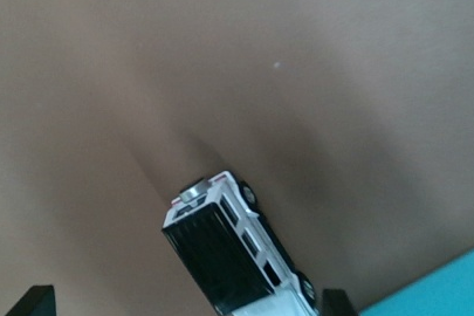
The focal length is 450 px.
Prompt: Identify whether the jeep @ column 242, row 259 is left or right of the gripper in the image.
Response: Right

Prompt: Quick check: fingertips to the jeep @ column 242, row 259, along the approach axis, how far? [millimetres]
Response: 100 mm

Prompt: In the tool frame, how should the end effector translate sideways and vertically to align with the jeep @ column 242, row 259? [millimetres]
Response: Right 23 mm / down 25 mm

